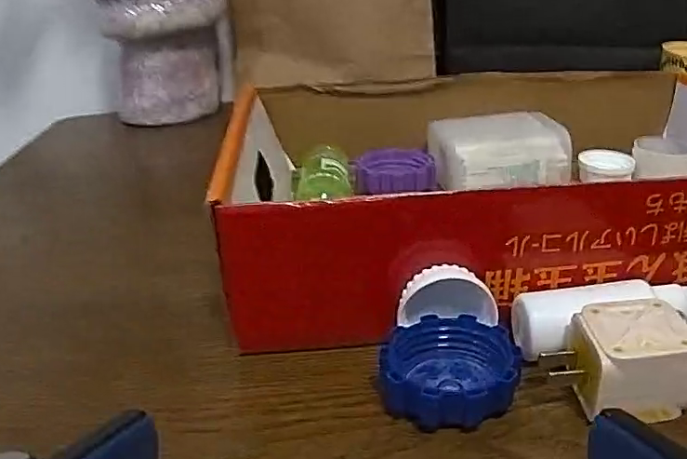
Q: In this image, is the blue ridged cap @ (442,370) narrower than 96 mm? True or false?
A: true
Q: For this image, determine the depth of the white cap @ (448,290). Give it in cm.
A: 28 cm
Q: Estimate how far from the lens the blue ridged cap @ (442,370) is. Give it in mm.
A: 247 mm
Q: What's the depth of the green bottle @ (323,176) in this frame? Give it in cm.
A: 41 cm
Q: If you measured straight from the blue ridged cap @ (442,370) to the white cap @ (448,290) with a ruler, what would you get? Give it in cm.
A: 4 cm
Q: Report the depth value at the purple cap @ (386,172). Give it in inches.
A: 17 in
